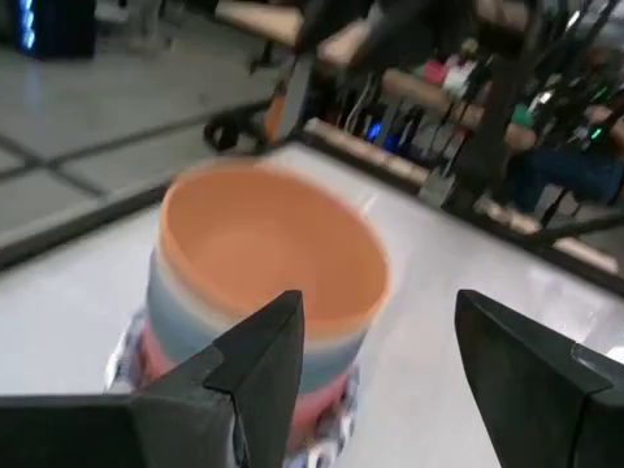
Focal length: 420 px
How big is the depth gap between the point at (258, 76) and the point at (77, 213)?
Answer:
4.03 m
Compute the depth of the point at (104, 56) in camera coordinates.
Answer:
3.50 m
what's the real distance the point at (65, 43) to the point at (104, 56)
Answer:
0.47 m
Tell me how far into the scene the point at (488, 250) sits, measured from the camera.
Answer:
0.76 m
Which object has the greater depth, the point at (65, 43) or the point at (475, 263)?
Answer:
The point at (65, 43)
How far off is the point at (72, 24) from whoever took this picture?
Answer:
3.03 m
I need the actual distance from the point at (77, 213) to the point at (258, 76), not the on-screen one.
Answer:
4.36 m
